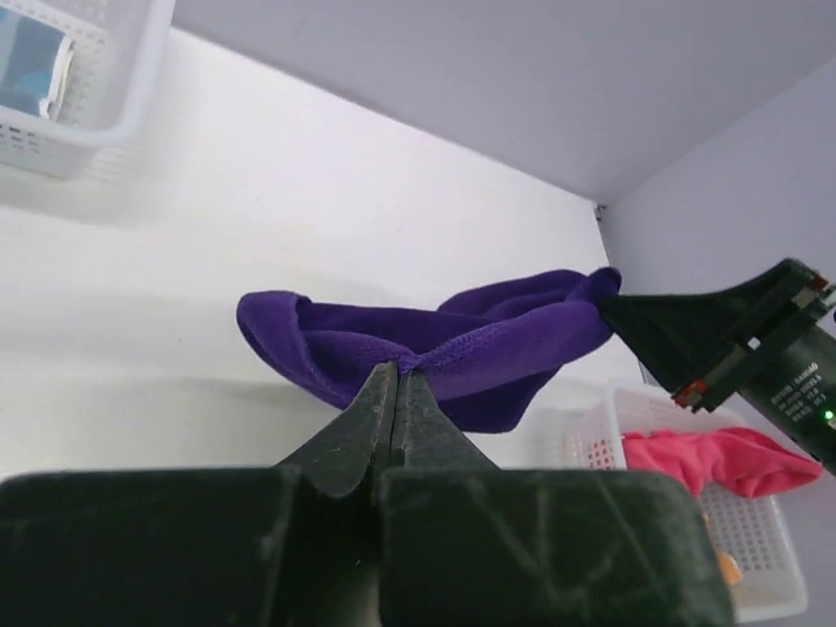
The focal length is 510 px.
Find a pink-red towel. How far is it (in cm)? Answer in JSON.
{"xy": [738, 457], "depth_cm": 70.2}
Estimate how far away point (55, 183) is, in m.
0.433
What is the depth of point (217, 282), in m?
0.482
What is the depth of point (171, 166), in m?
0.502
